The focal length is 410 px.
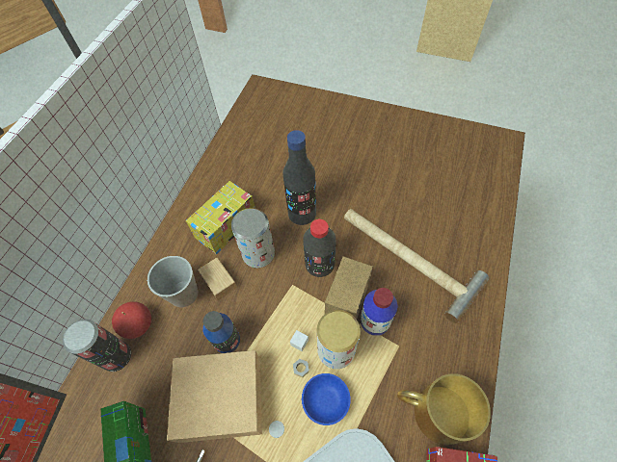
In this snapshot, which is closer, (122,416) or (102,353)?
(122,416)

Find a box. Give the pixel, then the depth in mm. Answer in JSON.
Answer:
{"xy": [349, 287], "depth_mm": 696}

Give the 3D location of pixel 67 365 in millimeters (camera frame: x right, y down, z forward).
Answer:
(-556, 310, 955)

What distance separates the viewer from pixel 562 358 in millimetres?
1482

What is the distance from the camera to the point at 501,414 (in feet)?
4.58

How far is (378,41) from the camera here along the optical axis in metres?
2.42

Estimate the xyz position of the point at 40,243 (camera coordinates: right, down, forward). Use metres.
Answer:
(-0.509, 0.023, 0.788)

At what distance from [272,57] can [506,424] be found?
6.925 feet

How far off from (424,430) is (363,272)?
0.861 ft

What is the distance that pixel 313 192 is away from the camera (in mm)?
792

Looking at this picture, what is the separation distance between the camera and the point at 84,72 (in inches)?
30.57

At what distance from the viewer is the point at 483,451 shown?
64.6cm

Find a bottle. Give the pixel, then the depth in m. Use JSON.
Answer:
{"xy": [221, 332], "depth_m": 0.662}

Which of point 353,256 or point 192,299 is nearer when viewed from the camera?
point 192,299

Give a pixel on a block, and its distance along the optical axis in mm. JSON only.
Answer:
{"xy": [299, 341], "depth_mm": 719}

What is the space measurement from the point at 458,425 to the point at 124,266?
0.85 metres

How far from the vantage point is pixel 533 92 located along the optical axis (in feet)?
7.11

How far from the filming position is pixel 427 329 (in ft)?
2.45

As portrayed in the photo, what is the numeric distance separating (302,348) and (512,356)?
1.10m

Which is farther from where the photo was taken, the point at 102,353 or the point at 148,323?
the point at 148,323
